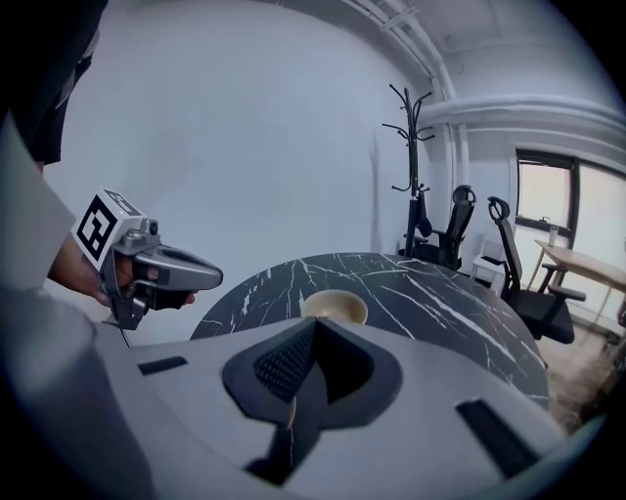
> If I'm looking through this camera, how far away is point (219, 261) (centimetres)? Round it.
65 centimeters.
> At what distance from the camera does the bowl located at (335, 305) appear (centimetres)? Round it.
30 centimeters.
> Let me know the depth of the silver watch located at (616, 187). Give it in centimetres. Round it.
Not in the image.
